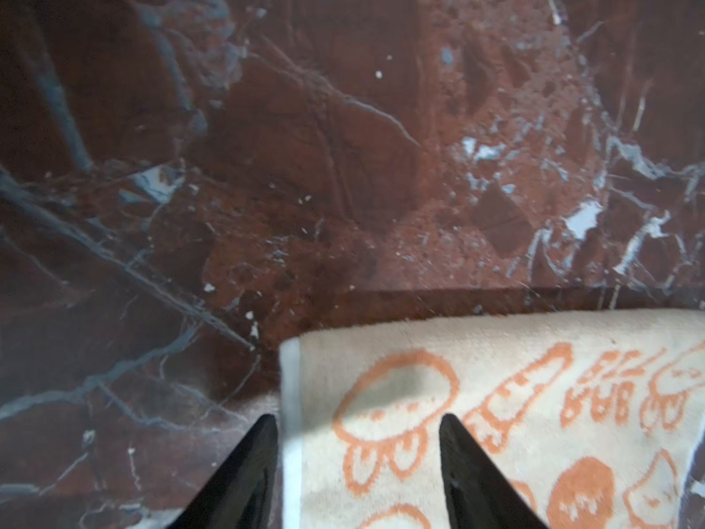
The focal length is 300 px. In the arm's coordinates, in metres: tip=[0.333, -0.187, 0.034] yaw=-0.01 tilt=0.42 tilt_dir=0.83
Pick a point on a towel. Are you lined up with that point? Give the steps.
Towel: at (532, 434)
Going straight down, the gripper lands at: (342, 402)
Offset right in the picture ≈ 0.095 m
Offset up in the picture ≈ -0.034 m
Picture right, in the arm's axes = (cos(yaw), sin(yaw)) = (cos(-0.01), sin(-0.01)) = (1.000, -0.010)
Picture up, in the arm's axes = (-sin(yaw), cos(yaw)) = (0.010, 1.000)
Move = offset right × picture right + offset up × picture up = 0.095 × (1.000, -0.010) + (-0.034) × (0.010, 1.000) = (0.095, -0.035) m
Target = tip + move = (0.333, -0.187) + (0.095, -0.035) = (0.428, -0.222) m
Distance to move = √(0.095² + (-0.035)²) = 0.101 m
Lined up (within 0.02 m)? 0.101 ≥ 0.02, so no
